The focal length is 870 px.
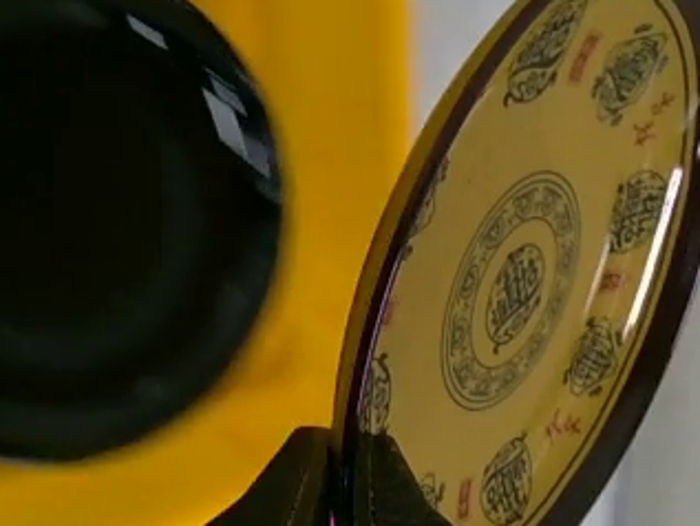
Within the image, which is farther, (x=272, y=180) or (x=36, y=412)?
(x=272, y=180)

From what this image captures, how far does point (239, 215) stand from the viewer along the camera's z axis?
0.282m

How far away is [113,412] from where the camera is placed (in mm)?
268

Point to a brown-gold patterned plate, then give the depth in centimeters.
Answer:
[548,253], 18.9 centimeters

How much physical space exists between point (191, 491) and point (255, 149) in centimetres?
11.3

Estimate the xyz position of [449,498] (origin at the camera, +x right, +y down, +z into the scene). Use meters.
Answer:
(0.021, 0.049, 0.177)

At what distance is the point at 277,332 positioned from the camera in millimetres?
350

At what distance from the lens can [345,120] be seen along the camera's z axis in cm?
31.0

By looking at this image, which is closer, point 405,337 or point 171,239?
point 405,337

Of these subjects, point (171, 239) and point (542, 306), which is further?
point (171, 239)

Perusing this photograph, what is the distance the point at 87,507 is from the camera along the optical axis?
0.265 meters

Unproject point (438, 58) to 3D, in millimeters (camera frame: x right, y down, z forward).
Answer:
(40, -92, 402)

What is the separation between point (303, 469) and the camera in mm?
118

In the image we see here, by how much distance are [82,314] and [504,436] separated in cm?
14.2

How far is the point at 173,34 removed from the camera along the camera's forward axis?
26.8cm

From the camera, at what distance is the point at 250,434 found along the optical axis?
12.33 inches

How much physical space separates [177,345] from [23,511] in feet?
0.228

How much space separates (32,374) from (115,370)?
0.025 metres
